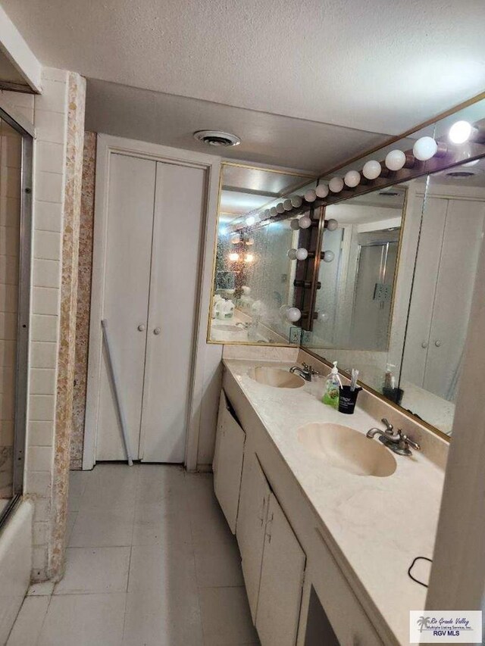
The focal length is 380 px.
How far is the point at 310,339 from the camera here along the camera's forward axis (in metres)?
2.59

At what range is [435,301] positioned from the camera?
4.85 ft

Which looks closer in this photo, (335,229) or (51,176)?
(51,176)

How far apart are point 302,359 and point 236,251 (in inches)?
34.4

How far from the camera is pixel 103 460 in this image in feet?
8.55

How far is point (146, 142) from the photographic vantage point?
2.30m

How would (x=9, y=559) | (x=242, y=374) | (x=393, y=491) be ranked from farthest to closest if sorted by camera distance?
(x=242, y=374)
(x=9, y=559)
(x=393, y=491)

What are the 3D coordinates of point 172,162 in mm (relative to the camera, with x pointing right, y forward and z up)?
(-446, 2416, 1022)

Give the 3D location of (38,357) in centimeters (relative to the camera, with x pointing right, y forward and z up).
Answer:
(-83, 155, -14)

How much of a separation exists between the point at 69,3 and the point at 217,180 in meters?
1.42

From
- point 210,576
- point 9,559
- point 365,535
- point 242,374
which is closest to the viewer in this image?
point 365,535

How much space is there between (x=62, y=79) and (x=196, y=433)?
6.96 ft

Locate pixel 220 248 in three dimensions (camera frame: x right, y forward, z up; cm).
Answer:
(-15, 255, 50)

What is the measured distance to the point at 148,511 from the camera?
218 cm

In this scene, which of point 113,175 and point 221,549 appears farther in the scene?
point 113,175

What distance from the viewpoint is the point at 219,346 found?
2588 millimetres

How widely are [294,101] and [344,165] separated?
0.82 meters

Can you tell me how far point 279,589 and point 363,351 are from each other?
1152mm

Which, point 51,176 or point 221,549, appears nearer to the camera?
point 51,176

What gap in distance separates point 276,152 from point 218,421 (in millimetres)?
1671

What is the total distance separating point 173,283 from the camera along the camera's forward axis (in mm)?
2537

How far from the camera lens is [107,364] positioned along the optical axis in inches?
98.7

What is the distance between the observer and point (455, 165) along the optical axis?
1.40 m
